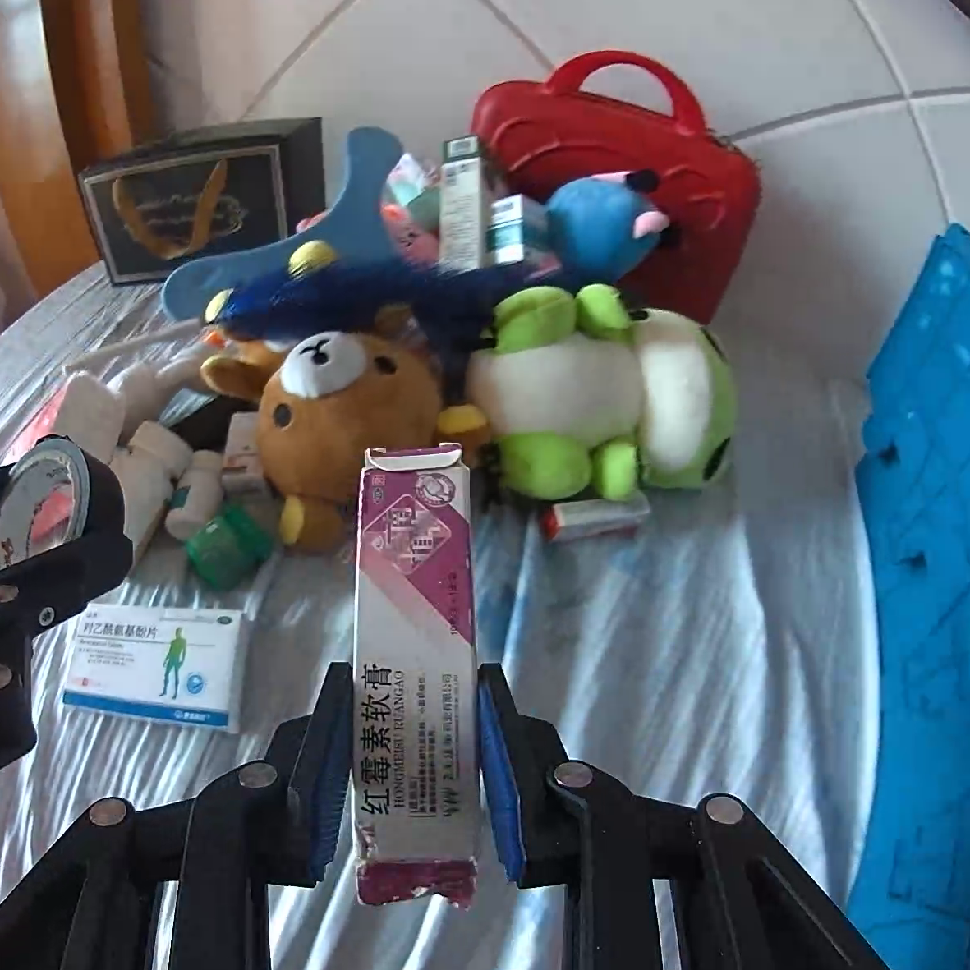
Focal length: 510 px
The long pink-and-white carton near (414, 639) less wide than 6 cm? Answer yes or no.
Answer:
yes
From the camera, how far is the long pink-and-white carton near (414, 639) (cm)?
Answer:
Along the camera's viewing axis, the long pink-and-white carton near (414, 639) is 11.8 cm out.
